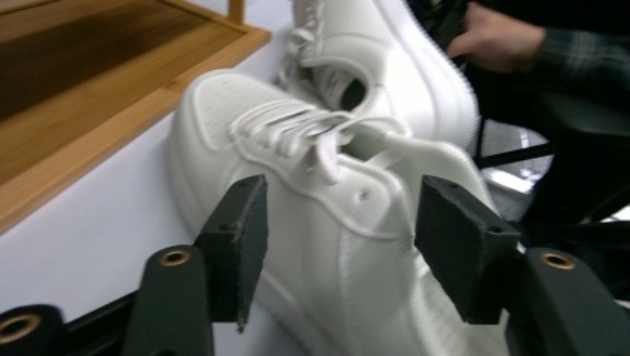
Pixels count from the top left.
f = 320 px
(1) Of the two, the spot at pixel (385,255) and the spot at pixel (156,83), which is closest to the camera?
Solution: The spot at pixel (385,255)
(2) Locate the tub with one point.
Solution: Tub not visible
(3) The spot at pixel (519,190) vs the spot at pixel (422,248), which is nearer the lens?
Solution: The spot at pixel (422,248)
